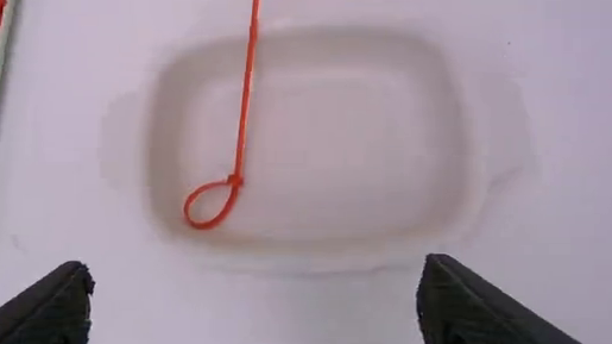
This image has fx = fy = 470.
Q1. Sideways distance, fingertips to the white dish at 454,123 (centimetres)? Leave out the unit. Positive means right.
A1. +11.3

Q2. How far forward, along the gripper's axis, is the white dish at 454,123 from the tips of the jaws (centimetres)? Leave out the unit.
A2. 16.6

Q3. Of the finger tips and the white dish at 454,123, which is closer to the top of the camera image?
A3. the white dish at 454,123

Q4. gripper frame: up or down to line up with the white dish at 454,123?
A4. down

